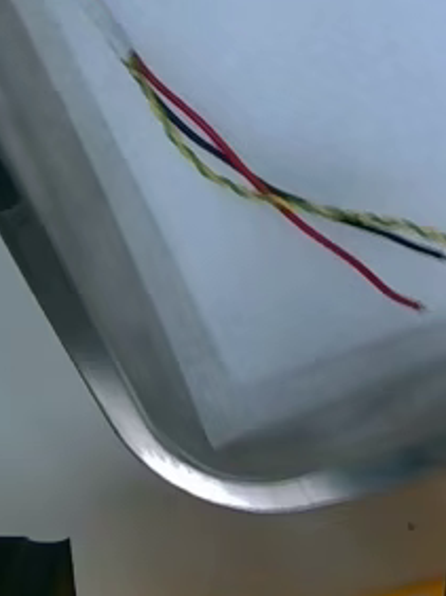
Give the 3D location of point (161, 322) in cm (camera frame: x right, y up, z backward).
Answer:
(-1.6, -0.6, -22.4)

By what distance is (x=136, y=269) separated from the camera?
8.71 inches

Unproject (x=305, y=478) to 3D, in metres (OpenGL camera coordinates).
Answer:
(0.020, -0.043, -0.213)

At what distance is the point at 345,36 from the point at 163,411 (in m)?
0.10

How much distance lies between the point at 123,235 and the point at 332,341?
0.06 m

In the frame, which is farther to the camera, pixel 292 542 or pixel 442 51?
pixel 292 542

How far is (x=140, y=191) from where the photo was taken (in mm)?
215

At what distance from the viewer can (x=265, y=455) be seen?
0.22m

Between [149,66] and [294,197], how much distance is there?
48mm

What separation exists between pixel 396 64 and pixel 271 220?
1.97 inches

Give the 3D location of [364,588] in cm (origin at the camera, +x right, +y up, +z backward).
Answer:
(4.4, -8.8, -27.1)

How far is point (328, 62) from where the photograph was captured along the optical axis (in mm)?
190

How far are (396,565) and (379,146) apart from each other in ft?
0.44

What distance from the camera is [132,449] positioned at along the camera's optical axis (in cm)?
21.9

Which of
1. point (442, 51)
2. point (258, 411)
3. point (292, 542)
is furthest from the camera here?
point (292, 542)

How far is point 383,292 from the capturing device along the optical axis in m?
0.21

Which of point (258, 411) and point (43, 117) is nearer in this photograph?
point (43, 117)

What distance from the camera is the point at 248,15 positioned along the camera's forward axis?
0.19 m

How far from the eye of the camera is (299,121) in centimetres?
19.8

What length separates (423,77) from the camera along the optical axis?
0.19 metres

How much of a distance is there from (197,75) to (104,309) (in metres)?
0.06

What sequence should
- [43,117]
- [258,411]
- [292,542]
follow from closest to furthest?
[43,117]
[258,411]
[292,542]
